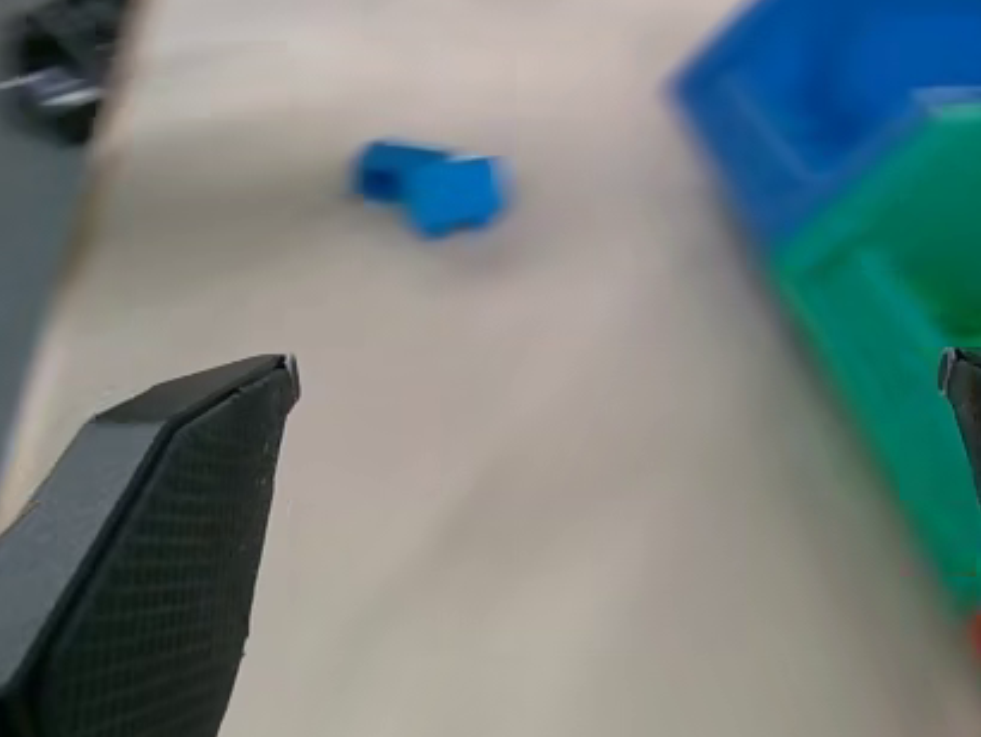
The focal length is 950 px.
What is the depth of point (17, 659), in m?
0.054
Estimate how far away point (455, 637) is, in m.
0.200
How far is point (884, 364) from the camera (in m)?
0.234
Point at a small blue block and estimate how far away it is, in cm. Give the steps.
Position in the image: (458, 195)
Opposite edges: (405, 205), (504, 186)
Size in pixels = sqrt((504 - 405)**2 + (205 - 186)**2) = 101 px
Actual size ~ 3.3 cm
Distance from the camera = focal length * actual size / size in pixels = 950 * 3.3 / 101 = 31.0 cm
